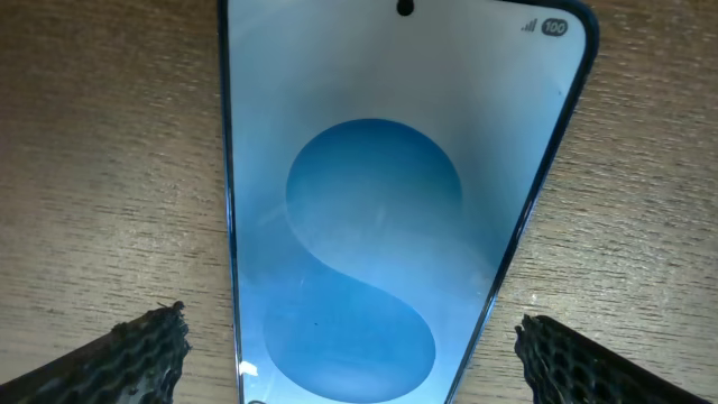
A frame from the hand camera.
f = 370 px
the phone located at (x=399, y=101) depth from viewpoint: 8.7cm
the phone located at (x=399, y=101) sideways correction: right: 1.0cm
